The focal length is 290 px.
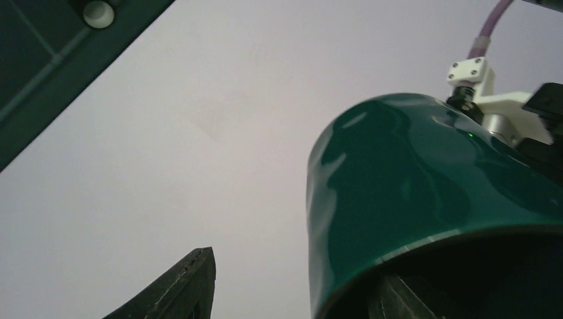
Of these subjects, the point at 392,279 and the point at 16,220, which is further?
the point at 16,220

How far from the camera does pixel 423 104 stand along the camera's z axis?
11.6 centimetres

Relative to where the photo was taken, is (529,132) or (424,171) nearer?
(424,171)

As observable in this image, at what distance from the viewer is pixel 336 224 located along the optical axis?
8.7 centimetres

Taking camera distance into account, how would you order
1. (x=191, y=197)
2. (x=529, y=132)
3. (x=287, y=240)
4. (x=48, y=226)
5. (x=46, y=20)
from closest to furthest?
1. (x=529, y=132)
2. (x=287, y=240)
3. (x=191, y=197)
4. (x=48, y=226)
5. (x=46, y=20)

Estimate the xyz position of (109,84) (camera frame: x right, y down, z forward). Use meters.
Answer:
(-0.330, -0.141, 0.544)

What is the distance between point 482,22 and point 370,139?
48.1cm

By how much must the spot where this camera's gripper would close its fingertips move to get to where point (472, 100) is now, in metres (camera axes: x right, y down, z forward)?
(0.117, -0.071, 0.083)

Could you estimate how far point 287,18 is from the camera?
0.506m

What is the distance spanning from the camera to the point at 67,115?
21.51 inches

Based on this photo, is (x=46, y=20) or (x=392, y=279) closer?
(x=392, y=279)

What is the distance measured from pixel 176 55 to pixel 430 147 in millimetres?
538

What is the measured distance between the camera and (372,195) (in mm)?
84

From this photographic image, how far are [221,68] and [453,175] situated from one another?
488 mm

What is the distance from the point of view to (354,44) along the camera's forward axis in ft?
1.555

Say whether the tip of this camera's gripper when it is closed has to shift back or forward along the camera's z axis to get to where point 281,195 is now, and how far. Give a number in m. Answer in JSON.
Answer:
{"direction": "forward", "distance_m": 0.352}

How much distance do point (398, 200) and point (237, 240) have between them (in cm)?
40.0

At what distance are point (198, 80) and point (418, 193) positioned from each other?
497 mm

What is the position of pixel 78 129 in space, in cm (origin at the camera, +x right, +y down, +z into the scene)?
(-38.4, -5.5, 53.6)

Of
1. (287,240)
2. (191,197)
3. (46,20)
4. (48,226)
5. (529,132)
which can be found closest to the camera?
(529,132)

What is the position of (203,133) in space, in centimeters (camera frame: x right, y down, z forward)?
(-13.5, -4.2, 49.0)

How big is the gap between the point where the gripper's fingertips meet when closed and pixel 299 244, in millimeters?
348

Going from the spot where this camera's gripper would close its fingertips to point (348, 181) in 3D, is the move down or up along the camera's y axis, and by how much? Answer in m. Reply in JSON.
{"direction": "up", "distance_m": 0.027}

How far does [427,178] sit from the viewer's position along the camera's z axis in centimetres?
7.9

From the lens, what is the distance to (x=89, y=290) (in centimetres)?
47.1

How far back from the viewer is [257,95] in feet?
1.597

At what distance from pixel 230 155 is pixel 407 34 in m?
0.349
